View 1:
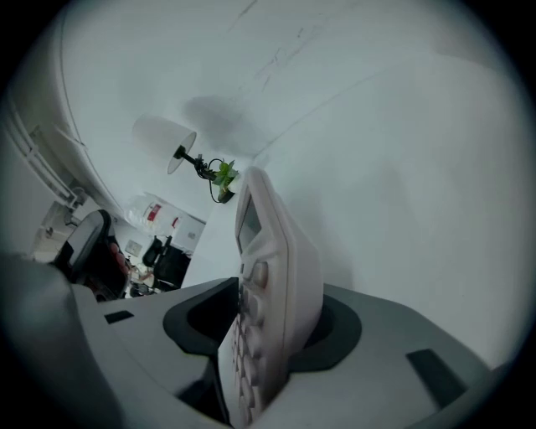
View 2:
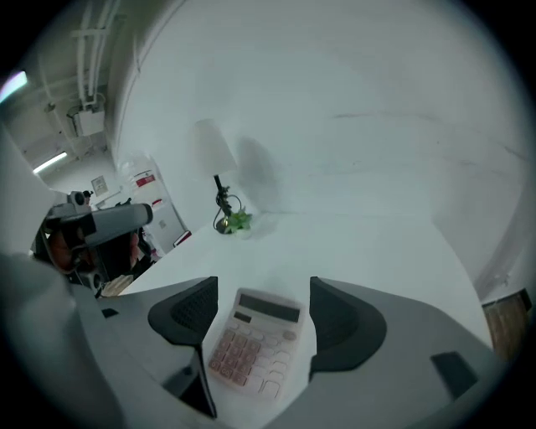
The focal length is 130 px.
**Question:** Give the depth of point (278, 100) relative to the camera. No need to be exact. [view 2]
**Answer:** Roughly 314 mm from the viewpoint.

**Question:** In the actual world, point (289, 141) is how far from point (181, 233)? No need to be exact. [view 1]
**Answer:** ~1065 mm

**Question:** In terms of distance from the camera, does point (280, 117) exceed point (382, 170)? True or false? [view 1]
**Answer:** true

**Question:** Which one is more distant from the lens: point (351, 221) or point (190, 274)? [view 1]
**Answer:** That would be point (190, 274).

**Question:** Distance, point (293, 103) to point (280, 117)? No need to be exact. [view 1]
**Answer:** Estimated: 53 mm.

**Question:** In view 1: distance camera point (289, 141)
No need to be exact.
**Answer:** Looks like 298 mm.

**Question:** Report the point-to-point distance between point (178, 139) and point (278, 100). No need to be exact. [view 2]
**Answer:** It's about 603 mm.

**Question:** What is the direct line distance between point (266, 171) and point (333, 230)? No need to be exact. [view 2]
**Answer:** Somewhere around 309 mm.

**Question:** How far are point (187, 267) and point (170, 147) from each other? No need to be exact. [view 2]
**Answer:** The distance is about 760 mm.

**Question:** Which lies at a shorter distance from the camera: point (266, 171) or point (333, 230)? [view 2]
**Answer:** Point (333, 230) is the nearer one.

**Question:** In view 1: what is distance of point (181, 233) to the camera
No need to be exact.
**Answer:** It's roughly 931 mm from the lens.

